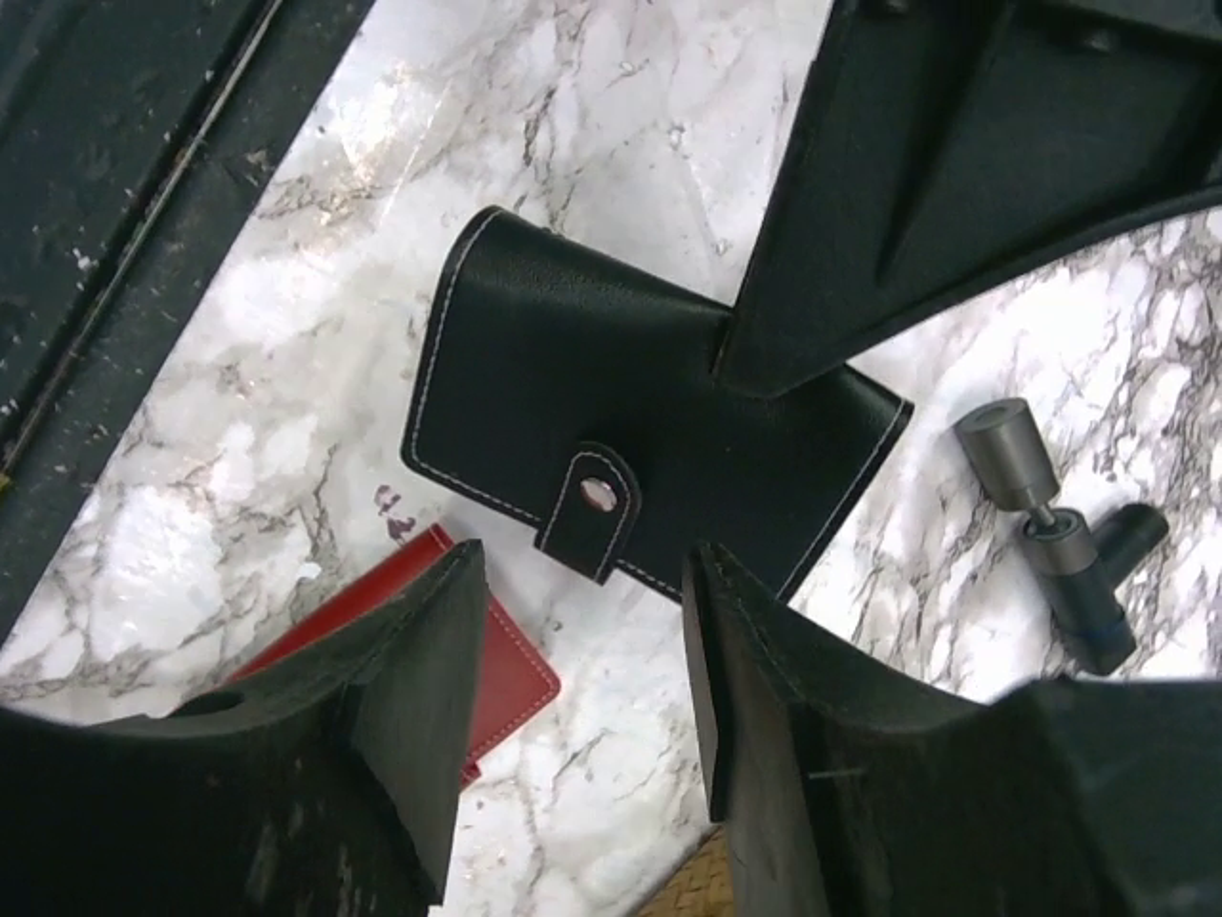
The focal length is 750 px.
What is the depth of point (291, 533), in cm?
25.8
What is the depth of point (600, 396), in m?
0.167
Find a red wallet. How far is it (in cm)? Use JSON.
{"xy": [520, 682], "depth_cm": 25.6}
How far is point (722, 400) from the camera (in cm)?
16.2
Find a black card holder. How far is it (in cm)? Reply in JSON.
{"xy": [569, 409], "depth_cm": 17.0}
